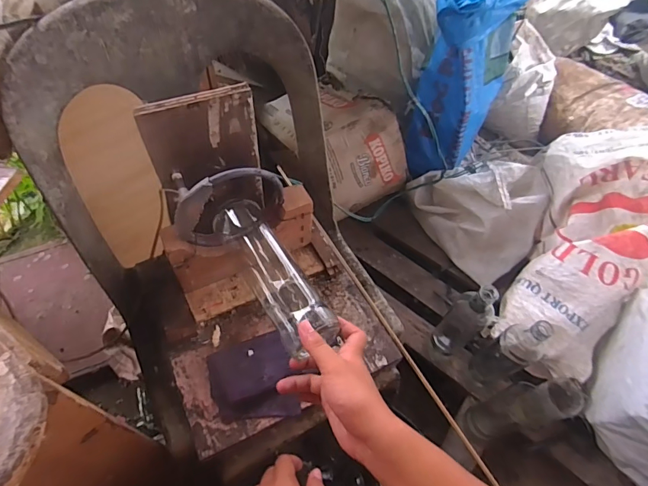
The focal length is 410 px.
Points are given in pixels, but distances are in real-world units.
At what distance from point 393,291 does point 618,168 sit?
22.59 inches

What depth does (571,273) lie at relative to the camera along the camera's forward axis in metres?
0.825

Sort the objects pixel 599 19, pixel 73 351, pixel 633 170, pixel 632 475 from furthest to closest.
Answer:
pixel 599 19
pixel 73 351
pixel 633 170
pixel 632 475

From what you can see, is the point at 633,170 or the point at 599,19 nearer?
the point at 633,170

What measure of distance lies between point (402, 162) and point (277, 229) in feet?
1.863

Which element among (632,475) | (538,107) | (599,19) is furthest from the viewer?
(599,19)

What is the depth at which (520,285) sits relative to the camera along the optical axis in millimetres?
863

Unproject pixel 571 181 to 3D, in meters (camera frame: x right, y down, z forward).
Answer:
(0.572, -0.141, 0.950)

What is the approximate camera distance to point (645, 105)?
54.25 inches

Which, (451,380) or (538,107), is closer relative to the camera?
(451,380)

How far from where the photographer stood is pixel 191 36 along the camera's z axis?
1.769 feet

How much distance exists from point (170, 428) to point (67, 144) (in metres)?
0.563

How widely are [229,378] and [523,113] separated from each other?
52.60 inches

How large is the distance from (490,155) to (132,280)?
108.0cm

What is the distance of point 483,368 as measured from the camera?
2.869 feet

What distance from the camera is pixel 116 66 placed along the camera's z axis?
0.517 metres

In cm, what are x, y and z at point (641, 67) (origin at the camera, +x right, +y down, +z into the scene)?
(144.2, -79.4, 186.8)

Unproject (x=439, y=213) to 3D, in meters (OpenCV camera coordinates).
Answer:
(0.307, -0.079, 1.092)

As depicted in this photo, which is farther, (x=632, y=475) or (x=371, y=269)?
(x=371, y=269)

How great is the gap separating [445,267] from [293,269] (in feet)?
2.089

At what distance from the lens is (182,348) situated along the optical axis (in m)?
0.586

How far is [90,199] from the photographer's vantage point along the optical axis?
845mm

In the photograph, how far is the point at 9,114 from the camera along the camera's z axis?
0.451 metres
